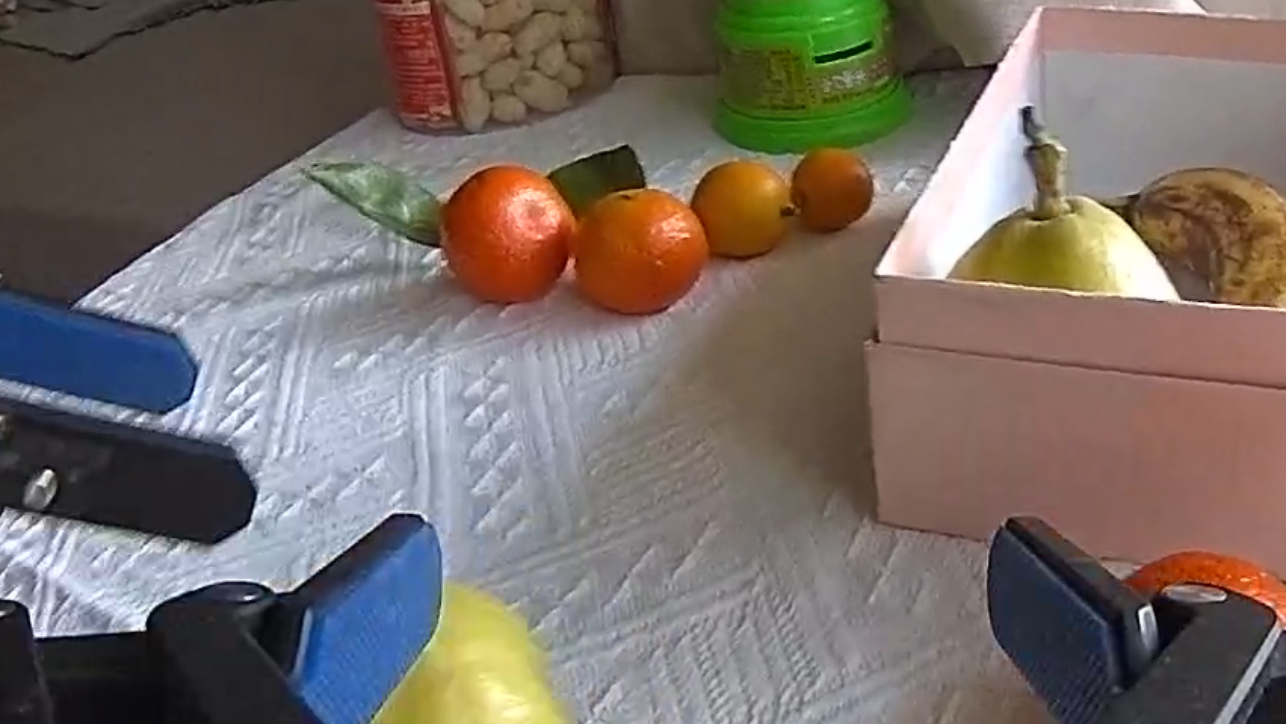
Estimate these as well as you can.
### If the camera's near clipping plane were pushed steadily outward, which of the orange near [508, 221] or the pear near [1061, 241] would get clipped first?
The pear.

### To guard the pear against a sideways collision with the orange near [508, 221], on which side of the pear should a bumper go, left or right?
Left.

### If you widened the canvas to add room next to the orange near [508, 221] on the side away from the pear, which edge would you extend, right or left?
Left.

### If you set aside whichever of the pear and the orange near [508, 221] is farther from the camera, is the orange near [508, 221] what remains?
No.

